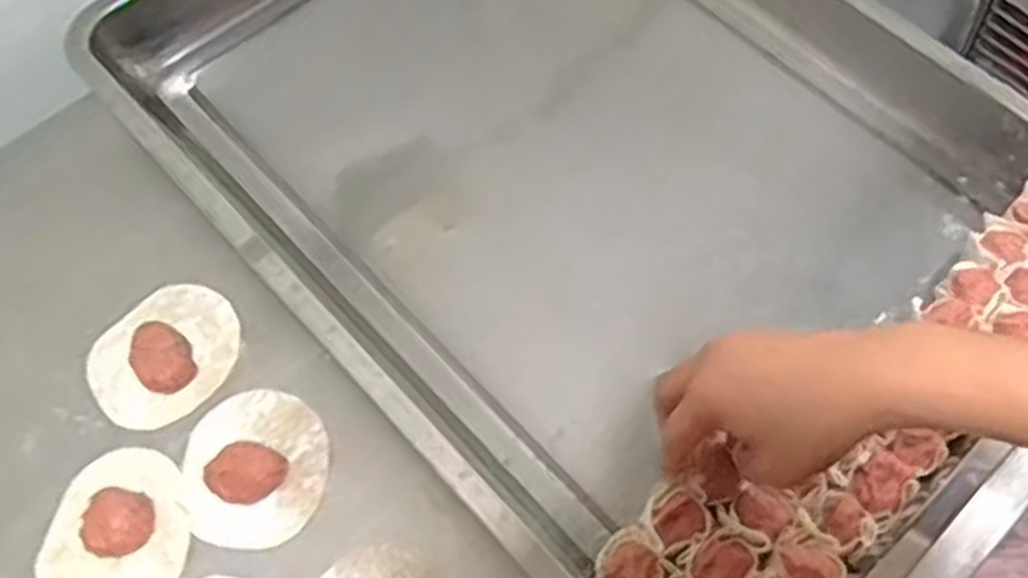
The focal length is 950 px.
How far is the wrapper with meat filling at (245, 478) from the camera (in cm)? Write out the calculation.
Opposite edges: (256, 389), (256, 550)
Physical size ≈ 8.6 cm
Apparent size = 550 − 389 = 161 px
Distance from the camera = focal length × physical size / apparent size = 950 × 8.6 / 161 = 50.7 cm
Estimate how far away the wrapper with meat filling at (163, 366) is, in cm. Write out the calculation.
Opposite edges: (101, 410), (230, 302)
Physical size ≈ 9.6 cm
Apparent size = √((230 − 101)² + (410 − 302)²) = 168 px
Distance from the camera = focal length × physical size / apparent size = 950 × 9.6 / 168 = 54.3 cm
